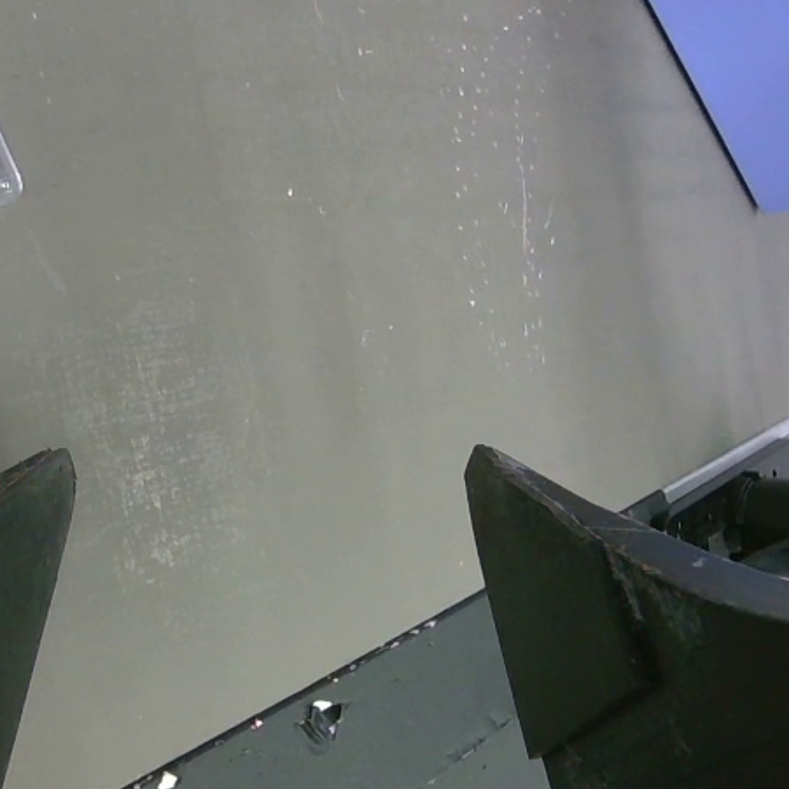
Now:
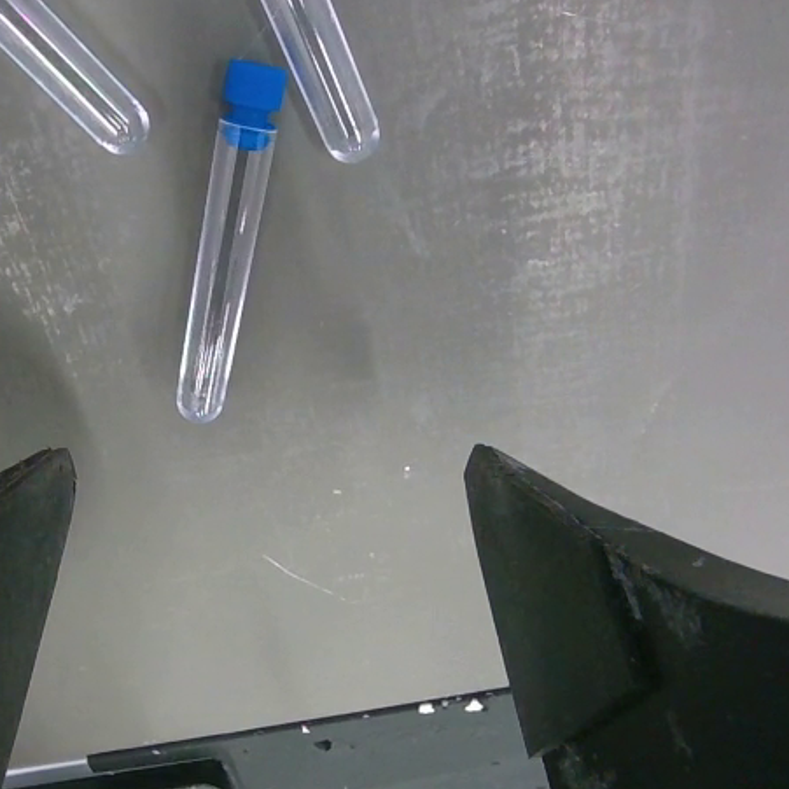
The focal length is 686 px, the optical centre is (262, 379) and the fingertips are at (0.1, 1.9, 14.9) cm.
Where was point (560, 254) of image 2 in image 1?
[159, 299]
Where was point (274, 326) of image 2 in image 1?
out of view
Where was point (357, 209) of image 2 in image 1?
[6, 249]
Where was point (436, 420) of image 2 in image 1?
[87, 436]
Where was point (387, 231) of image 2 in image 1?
[31, 269]
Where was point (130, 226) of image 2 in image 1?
out of view
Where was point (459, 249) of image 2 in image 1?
[87, 288]
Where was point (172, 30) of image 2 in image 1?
out of view
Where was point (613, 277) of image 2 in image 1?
[197, 318]
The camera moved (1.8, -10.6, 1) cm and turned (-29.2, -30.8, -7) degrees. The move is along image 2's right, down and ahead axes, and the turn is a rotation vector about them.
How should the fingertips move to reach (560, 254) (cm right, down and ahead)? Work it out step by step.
Match in image 1: (159, 299)
Lens distortion: small
Without the rotation = (159, 299) rotated by (29.2, 30.8, 7) degrees = (617, -142)
Disparity in y = -142 − 254 = -396 px
Pixels from centre = -142 − 379 = -521 px
Depth = (focal length × move down − pixels from centre × move ahead) ÷ disparity = (686 × (-10.6) − (-521) × 1) ÷ (-396) = (-7271.6 − (-521)) ÷ (-396) = -6750.6 ÷ (-396) = 17.0 cm
Right of the camera = (x − centre x) × depth ÷ focal length = (560 − 262) × 17.0 ÷ 686 = 7.4 cm
Down from the camera = (y − centre y) × depth ÷ focal length = (254 − 379) × 17.0 ÷ 686 = -3.1 cm
From the fingertips = (right, down, depth) − fingertips = (7.4, -3.1, 17.0) − (0.1, 1.9, 14.9) = (7.3, -5.0, 2.1) cm
Between the fingers? no
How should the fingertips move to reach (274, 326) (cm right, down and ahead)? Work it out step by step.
Match in image 1: out of view, so can't triangulate
Depth ≈ 17.7 cm
Right of the camera = (x − centre x) × depth ÷ focal length = (274 − 262) × 17.7 ÷ 686 = 0.3 cm
Down from the camera = (y − centre y) × depth ÷ focal length = (326 − 379) × 17.7 ÷ 686 = -1.4 cm
From the fingertips = (right, down, depth) − fingertips = (0.3, -1.4, 17.7) − (0.1, 1.9, 14.9) = (0.2, -3.3, 2.8) cm
Between the fingers? no
